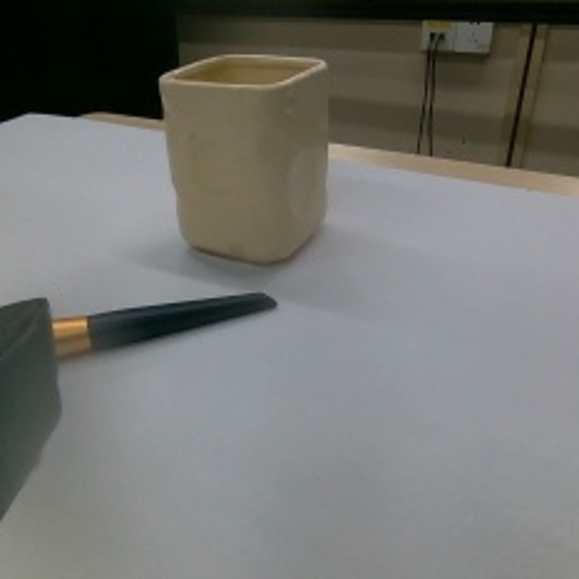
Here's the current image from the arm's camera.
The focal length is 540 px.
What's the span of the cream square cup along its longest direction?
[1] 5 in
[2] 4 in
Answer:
1
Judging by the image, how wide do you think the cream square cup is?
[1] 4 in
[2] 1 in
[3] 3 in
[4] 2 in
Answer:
1
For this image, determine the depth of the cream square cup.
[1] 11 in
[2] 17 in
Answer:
1
